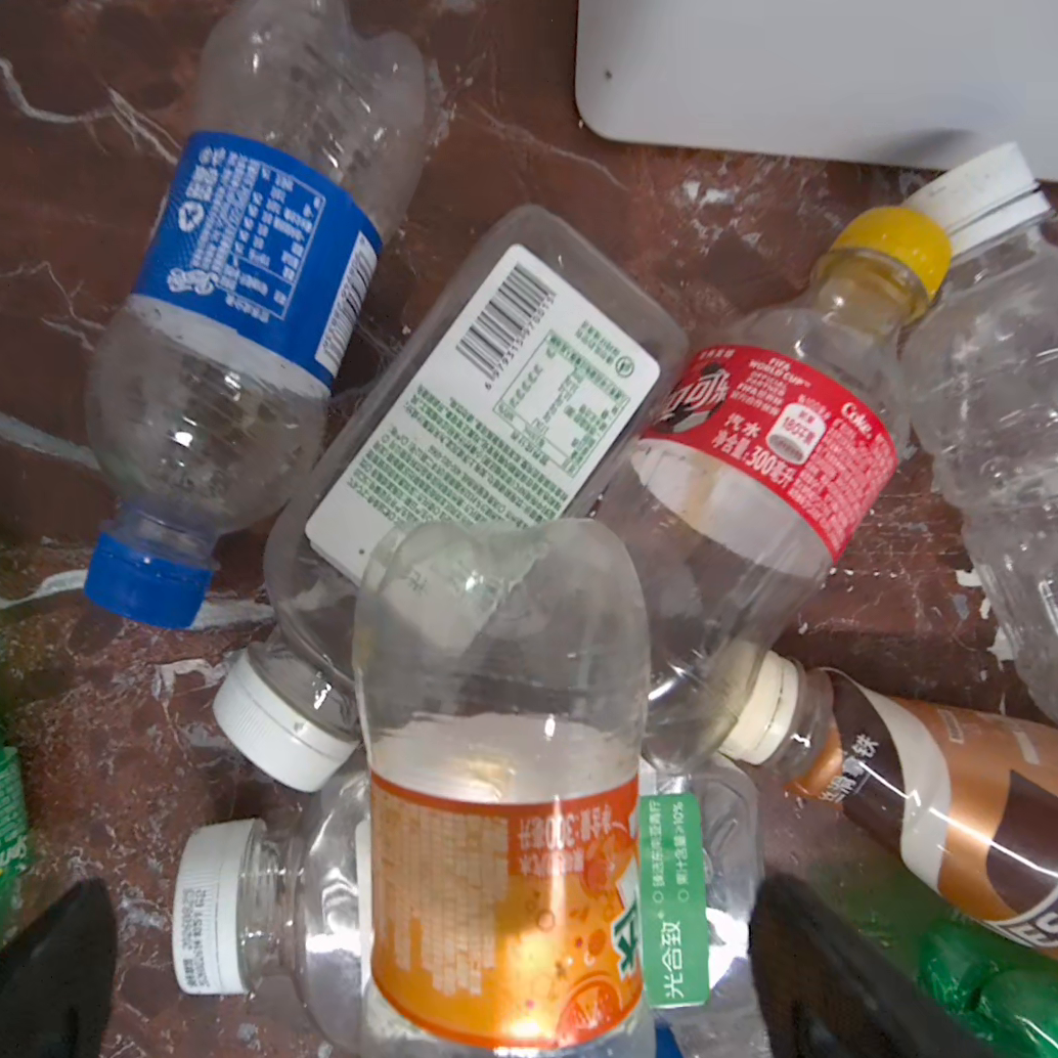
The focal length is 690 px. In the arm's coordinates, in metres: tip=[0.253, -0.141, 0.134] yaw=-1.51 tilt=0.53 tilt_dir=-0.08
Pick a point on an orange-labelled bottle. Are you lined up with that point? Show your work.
Orange-labelled bottle: pixel (504, 908)
Spot straight below the gripper: (413, 839)
Error right in the picture ≈ 0.015 m
Error up in the picture ≈ -0.010 m
Picture right, in the arm's axes = (cos(yaw), sin(yaw)) = (cos(-1.51), sin(-1.51)) = (0.061, -0.998)
Picture up, in the arm's axes = (-sin(yaw), cos(yaw)) = (0.998, 0.061)
Move = error right × picture right + error up × picture up = 0.015 × (0.061, -0.998) + (-0.010) × (0.998, 0.061) = (-0.009, -0.016) m
Target = tip + move = (0.253, -0.141) + (-0.009, -0.016) = (0.244, -0.157) m
Length of the move = √((-0.009)² + (-0.016)²) = 0.018 m
Lined up (within 0.02 m)? 0.018 < 0.02, so yes
